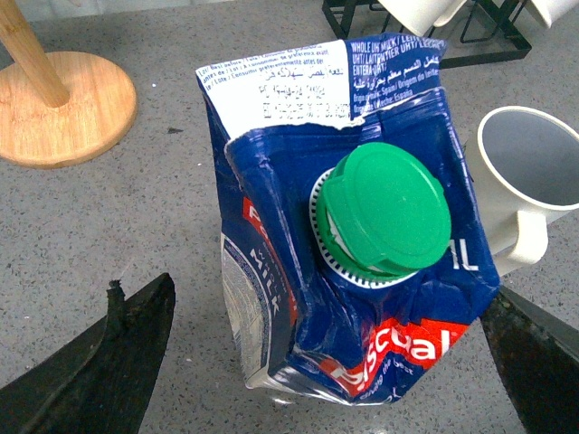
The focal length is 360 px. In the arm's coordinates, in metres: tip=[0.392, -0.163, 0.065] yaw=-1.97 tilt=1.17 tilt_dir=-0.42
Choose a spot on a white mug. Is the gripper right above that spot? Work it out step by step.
White mug: at (521, 155)
Where the gripper would land: (325, 287)
Offset right in the image ≈ 0.171 m
Offset up in the image ≈ 0.158 m
Image right, in the arm's axes = (cos(yaw), sin(yaw)) = (cos(-1.97), sin(-1.97)) = (-0.389, -0.921)
Image up, in the arm's axes = (-sin(yaw), cos(yaw)) = (0.921, -0.389)
Move = offset right * image right + offset up * image up = 0.171 * (-0.389, -0.921) + 0.158 * (0.921, -0.389) = (0.079, -0.219) m
Goal = tip + move = (0.392, -0.163) + (0.079, -0.219) = (0.471, -0.382) m
Length of the move = sqrt(0.079^2 + (-0.219)^2) = 0.233 m
Lined up (within 0.02 m)? 0.233 >= 0.02, so no
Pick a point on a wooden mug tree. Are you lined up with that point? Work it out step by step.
Wooden mug tree: at (67, 101)
Where the gripper would land: (325, 287)
Offset right in the image ≈ -0.198 m
Offset up in the image ≈ 0.226 m
Image right, in the arm's axes = (cos(yaw), sin(yaw)) = (cos(-1.97), sin(-1.97)) = (-0.389, -0.921)
Image up, in the arm's axes = (-sin(yaw), cos(yaw)) = (0.921, -0.389)
Move = offset right * image right + offset up * image up = -0.198 * (-0.389, -0.921) + 0.226 * (0.921, -0.389) = (0.285, 0.094) m
Goal = tip + move = (0.392, -0.163) + (0.285, 0.094) = (0.677, -0.069) m
Length of the move = sqrt(0.285^2 + 0.094^2) = 0.300 m
Lined up (within 0.02 m)? 0.300 >= 0.02, so no
